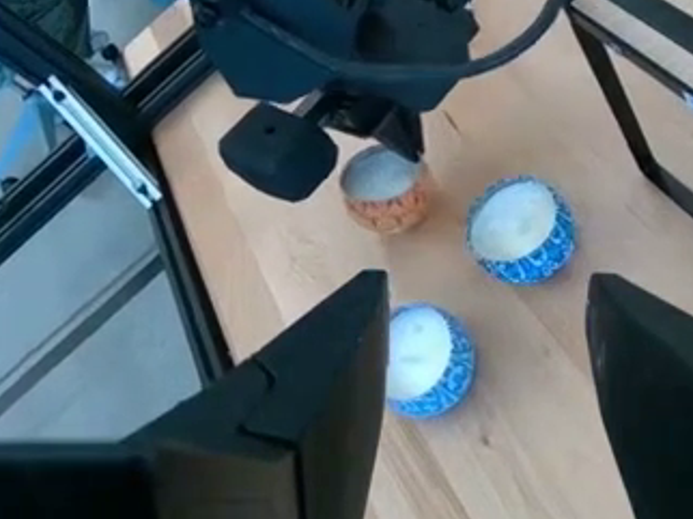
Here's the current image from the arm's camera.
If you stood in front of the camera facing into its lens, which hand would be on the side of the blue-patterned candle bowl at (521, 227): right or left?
left
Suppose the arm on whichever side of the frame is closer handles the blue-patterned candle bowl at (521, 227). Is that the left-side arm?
no
